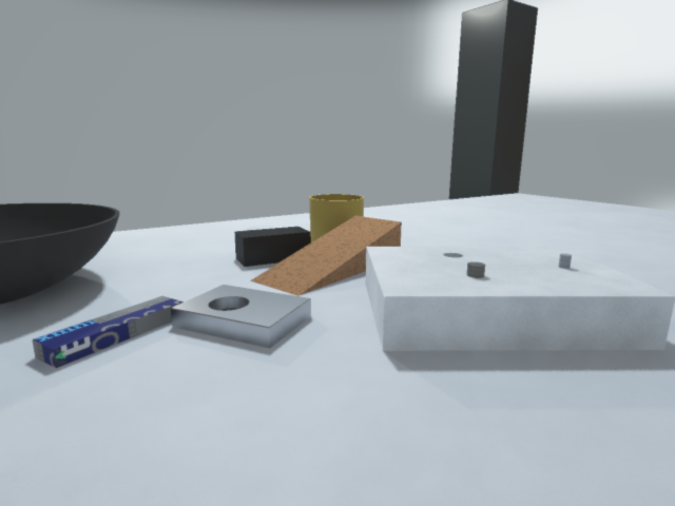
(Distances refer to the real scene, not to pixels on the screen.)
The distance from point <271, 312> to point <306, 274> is 3in.
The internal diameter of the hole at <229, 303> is 1in.
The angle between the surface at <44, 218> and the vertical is 31 degrees.
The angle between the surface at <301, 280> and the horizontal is 14 degrees.
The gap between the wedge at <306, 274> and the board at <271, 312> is 1in.
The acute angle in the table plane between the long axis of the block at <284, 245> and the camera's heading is 64 degrees.
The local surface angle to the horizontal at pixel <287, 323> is 89 degrees.
